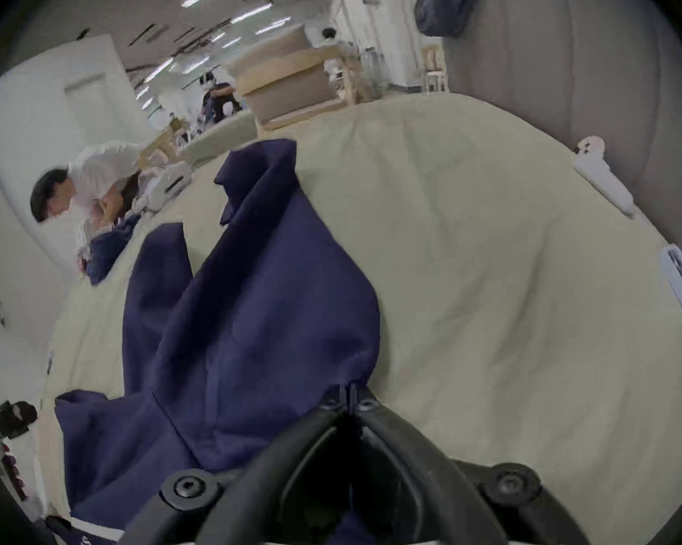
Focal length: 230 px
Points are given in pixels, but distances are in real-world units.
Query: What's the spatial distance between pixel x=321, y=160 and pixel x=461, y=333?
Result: 30.5 cm
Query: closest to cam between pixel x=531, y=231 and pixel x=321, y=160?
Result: Pixel x=531, y=231
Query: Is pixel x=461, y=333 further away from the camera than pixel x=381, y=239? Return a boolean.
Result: False
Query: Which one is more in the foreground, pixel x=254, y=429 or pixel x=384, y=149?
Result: Pixel x=254, y=429
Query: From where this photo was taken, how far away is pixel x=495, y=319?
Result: 12.2 cm
